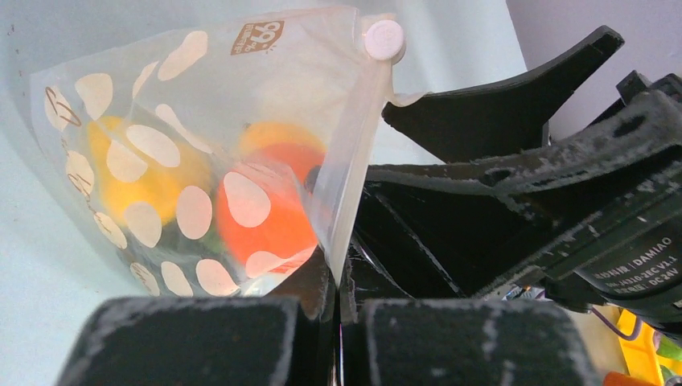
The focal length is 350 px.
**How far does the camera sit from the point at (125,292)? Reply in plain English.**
I'd estimate 27.5 cm.

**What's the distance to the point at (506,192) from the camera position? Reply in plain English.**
About 10.0 cm.

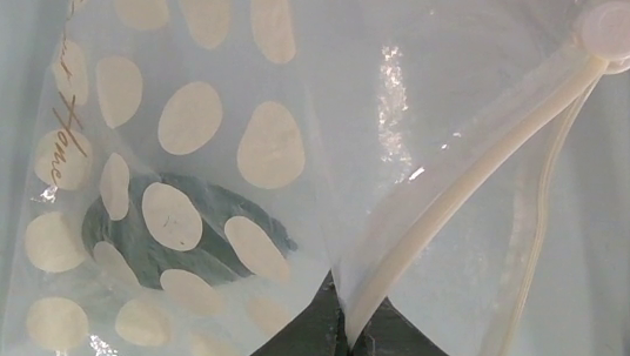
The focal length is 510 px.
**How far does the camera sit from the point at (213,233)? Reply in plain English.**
I'd estimate 26.7 cm.

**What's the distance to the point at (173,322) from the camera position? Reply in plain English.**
About 26.8 cm.

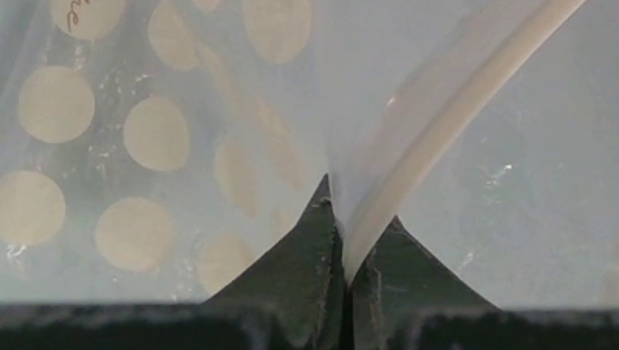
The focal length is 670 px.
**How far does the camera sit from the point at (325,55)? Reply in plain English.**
I'd estimate 29.7 cm.

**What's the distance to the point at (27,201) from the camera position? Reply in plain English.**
About 28.9 cm.

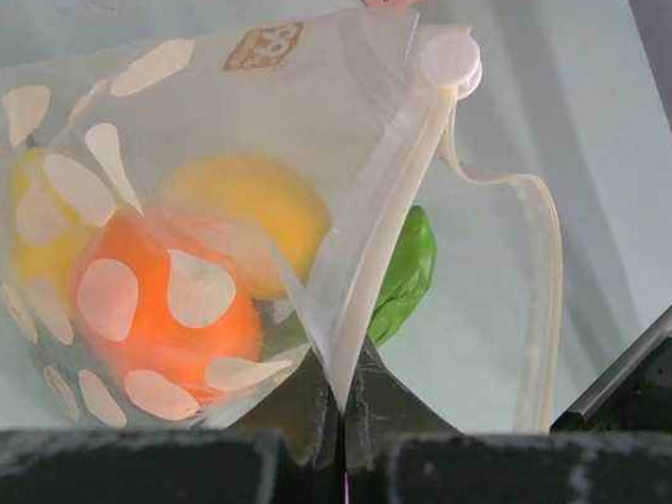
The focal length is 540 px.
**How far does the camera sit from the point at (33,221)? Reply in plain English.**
I'd estimate 24.4 cm.

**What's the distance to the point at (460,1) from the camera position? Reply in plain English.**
About 46.1 cm.

